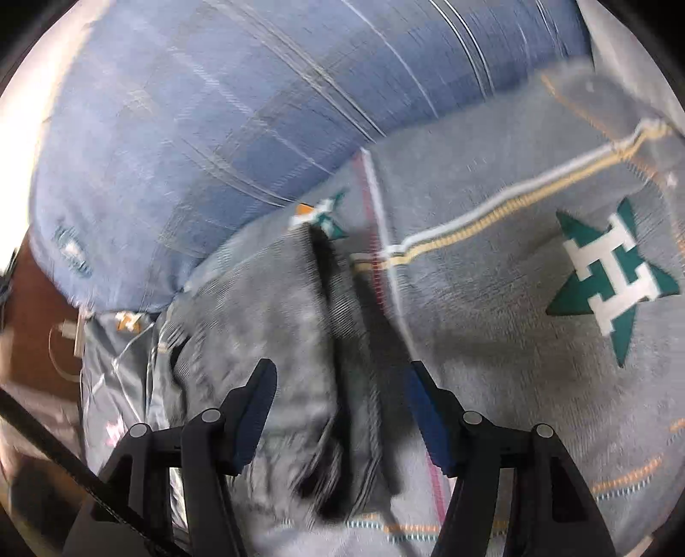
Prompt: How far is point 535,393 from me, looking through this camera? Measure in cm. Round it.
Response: Roughly 11 centimeters.

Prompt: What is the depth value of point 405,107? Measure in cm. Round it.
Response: Roughly 23 centimeters.

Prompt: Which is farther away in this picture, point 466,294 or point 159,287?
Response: Point 159,287.

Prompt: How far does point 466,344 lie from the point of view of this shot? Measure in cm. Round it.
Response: Roughly 14 centimeters.

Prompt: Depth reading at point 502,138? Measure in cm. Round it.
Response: Roughly 18 centimeters.

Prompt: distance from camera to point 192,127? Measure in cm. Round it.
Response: Roughly 23 centimeters.

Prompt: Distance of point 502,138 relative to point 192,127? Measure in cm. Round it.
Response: Roughly 33 centimeters.

